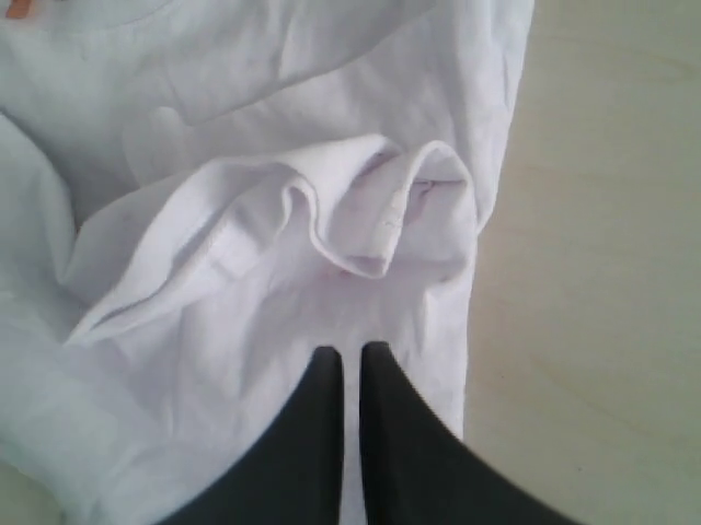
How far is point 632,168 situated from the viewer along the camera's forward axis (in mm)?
198

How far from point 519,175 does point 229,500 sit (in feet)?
0.565

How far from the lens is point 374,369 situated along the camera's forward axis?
4.03 inches

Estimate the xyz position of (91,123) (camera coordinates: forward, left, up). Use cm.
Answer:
(25.5, 12.0, 5.4)

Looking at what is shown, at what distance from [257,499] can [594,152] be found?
18.2 centimetres

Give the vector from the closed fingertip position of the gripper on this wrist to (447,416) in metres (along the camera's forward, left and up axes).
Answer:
(0.072, -0.033, -0.029)

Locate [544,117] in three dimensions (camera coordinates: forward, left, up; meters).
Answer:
(0.207, -0.075, 0.046)

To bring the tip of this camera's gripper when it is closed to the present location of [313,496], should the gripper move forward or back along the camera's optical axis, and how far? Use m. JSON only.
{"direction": "back", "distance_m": 0.055}

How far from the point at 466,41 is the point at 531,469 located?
156 mm

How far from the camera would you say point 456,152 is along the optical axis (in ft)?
0.664

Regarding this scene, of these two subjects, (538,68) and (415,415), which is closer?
(415,415)

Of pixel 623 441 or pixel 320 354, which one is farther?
pixel 623 441

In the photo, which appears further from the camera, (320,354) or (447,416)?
(447,416)

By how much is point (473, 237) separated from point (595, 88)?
72mm

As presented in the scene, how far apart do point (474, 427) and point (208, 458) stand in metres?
0.099

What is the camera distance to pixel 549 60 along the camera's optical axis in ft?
0.685

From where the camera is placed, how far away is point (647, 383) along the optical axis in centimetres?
18.9

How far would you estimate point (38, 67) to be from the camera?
0.868ft

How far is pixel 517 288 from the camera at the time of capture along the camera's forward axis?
0.203m

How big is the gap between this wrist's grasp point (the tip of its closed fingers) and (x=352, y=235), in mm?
79

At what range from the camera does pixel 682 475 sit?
0.184 meters

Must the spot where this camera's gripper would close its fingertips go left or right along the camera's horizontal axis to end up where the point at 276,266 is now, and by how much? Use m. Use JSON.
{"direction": "left", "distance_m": 0.029}

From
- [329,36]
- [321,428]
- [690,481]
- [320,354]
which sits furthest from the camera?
[329,36]

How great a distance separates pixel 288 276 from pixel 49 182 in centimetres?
12.2

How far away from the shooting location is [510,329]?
0.202m

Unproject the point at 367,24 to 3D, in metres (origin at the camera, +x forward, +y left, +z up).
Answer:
(0.226, -0.008, 0.089)

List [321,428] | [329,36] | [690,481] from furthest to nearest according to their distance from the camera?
[329,36]
[690,481]
[321,428]
